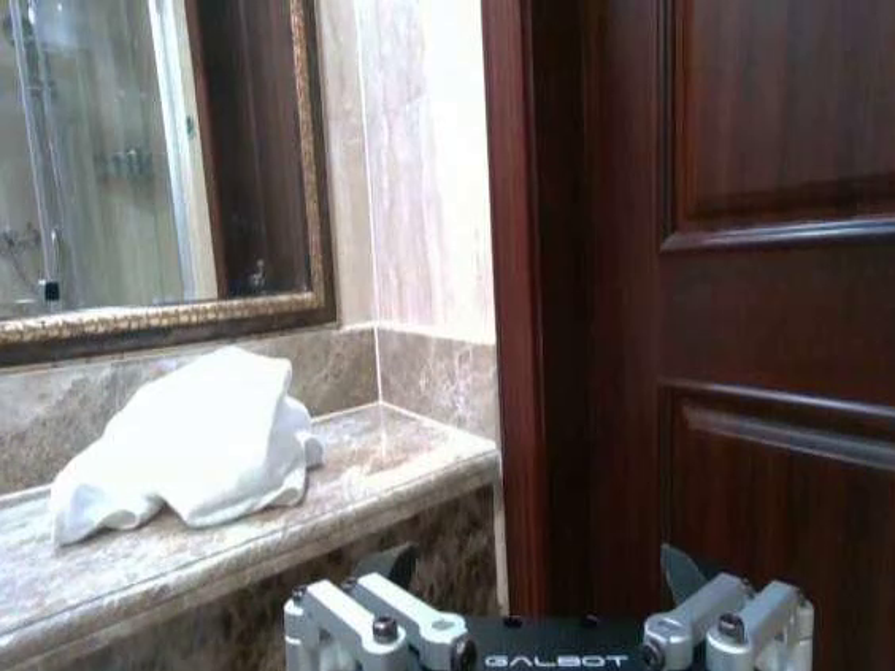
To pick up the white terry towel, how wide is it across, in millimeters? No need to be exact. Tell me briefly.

The estimated width of the white terry towel is 165 millimeters.

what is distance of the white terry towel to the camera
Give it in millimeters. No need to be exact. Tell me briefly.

Measured from the camera, the white terry towel is 577 millimeters away.

